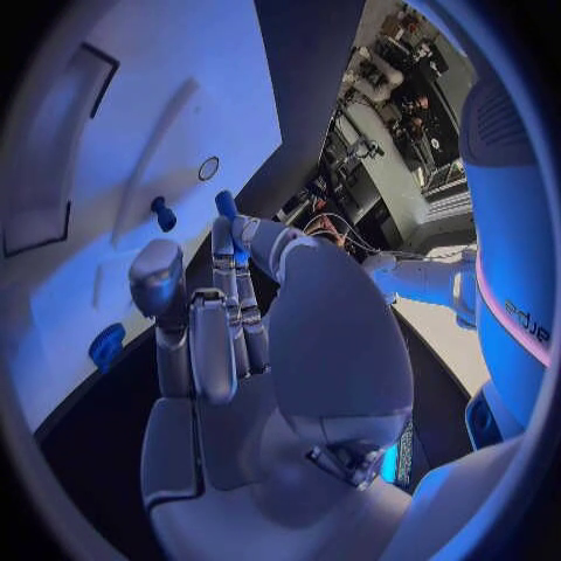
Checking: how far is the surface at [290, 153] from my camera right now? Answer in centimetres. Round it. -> 25
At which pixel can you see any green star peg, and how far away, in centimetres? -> Not found
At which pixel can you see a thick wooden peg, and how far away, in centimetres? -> Not visible
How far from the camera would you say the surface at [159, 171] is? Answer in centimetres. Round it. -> 8
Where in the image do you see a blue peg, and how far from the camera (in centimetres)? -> [163, 213], 10 centimetres
